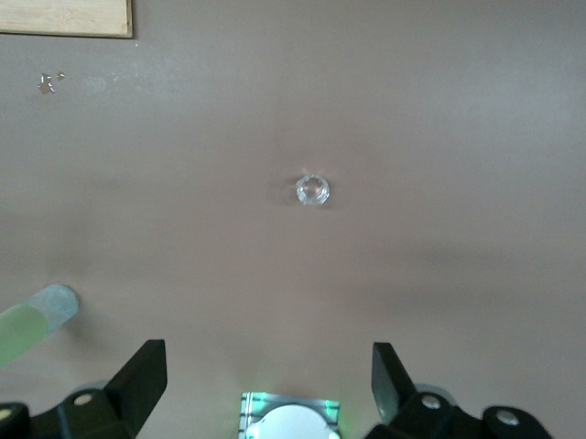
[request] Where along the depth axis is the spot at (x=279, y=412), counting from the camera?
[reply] 0.690 meters, roughly.
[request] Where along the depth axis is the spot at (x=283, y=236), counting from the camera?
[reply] 0.626 meters, roughly.
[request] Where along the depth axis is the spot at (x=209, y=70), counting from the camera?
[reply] 0.567 meters, roughly.
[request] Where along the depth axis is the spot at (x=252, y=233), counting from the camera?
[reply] 0.626 meters, roughly.
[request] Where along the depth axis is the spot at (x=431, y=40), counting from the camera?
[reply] 0.547 meters, roughly.
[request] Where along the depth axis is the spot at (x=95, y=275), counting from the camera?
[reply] 0.654 meters, roughly.
